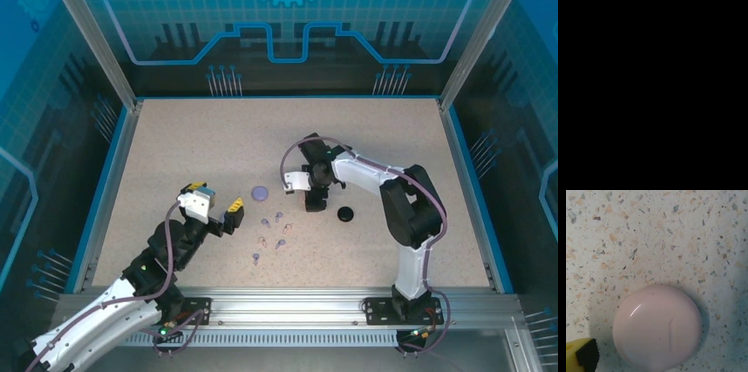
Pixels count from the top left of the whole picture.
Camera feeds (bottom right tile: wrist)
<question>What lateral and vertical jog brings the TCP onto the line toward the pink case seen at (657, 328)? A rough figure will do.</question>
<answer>0.01m to the left and 0.01m up</answer>
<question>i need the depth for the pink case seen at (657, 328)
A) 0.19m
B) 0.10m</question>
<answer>B) 0.10m</answer>
